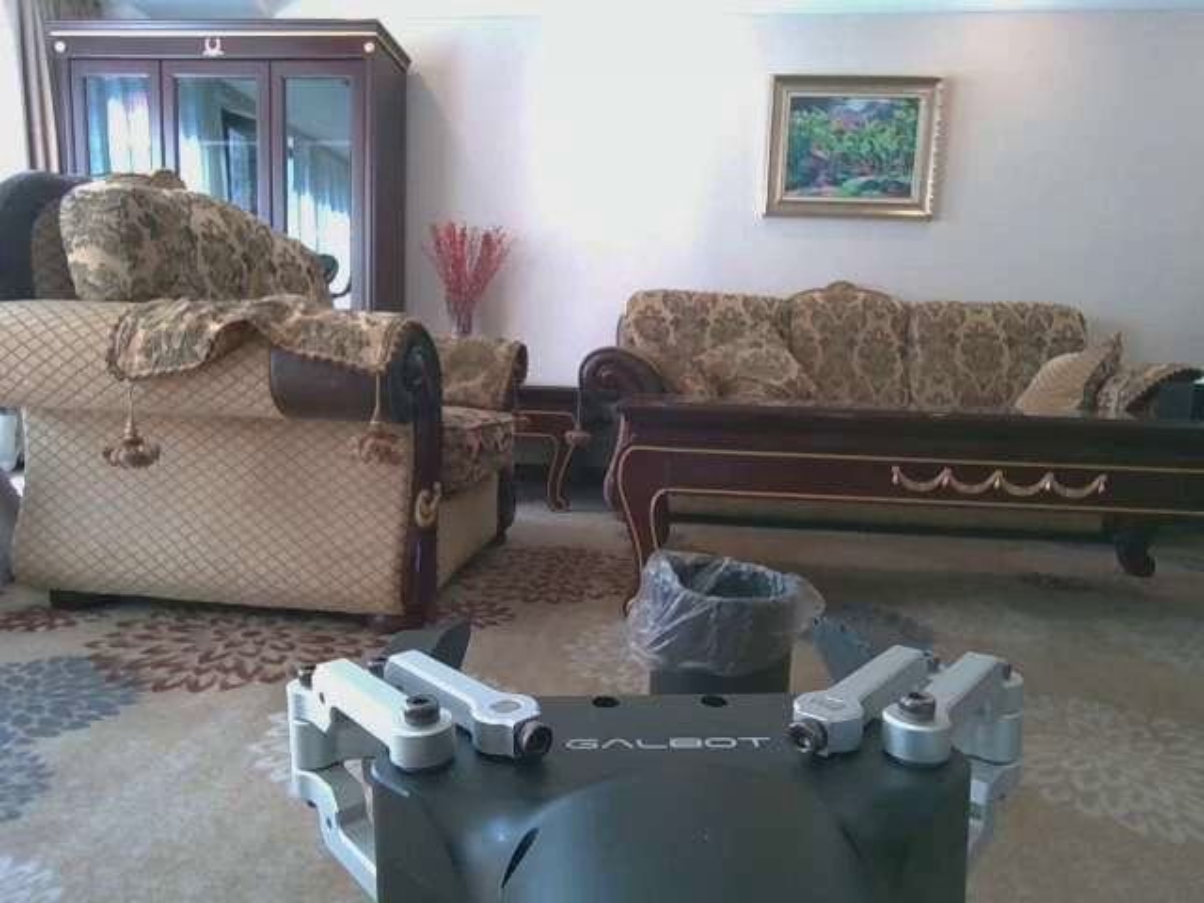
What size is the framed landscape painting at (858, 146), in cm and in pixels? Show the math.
True size ~ 77.5 cm
Endpoints: (771, 145), (938, 148)
Size in pixels = sqrt((938 - 771)**2 + (148 - 145)**2) = 167 px
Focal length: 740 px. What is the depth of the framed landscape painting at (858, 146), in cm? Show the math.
Depth = focal length * true size / size in pixels = 740 * 77.5 / 167 = 343.4 cm
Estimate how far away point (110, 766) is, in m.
1.006
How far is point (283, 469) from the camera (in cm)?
154.1
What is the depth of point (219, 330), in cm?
134.2
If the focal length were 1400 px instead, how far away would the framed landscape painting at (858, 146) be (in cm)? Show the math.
Depth = focal length * true size / size in pixels = 1400 * 77.5 / 167 = 649.7 cm
